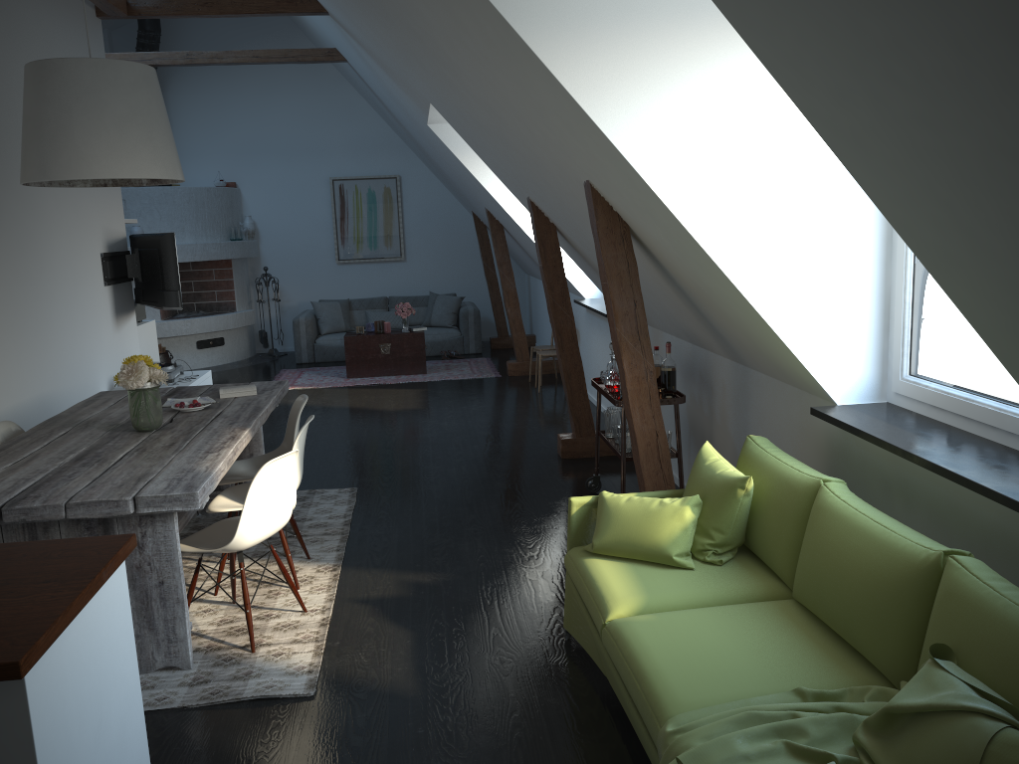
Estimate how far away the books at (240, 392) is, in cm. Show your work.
Opposite edges: (219, 392), (256, 388)
Real span ≈ 21.8 cm
Apparent span = sqrt((256 - 219)^2 + (392 - 388)^2) = 37 px
Focal length ≈ 880 px
Depth = focal length * real span / apparent span = 880 * 21.8 / 37 = 518.5 cm
